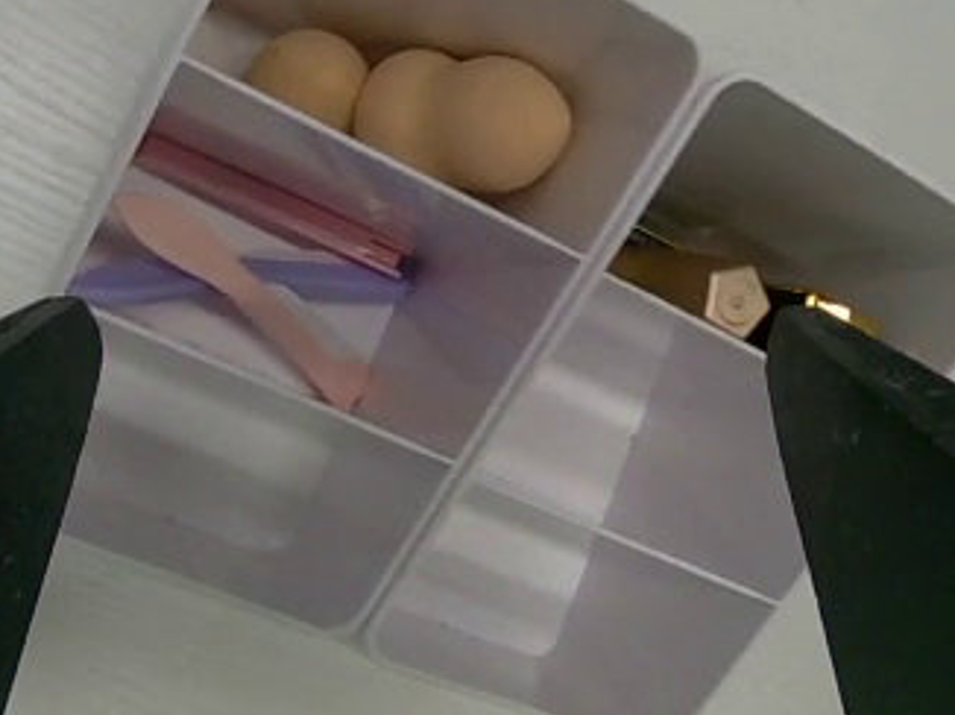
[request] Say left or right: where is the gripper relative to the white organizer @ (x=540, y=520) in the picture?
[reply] left
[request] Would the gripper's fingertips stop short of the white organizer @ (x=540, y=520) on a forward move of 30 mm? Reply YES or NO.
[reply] YES
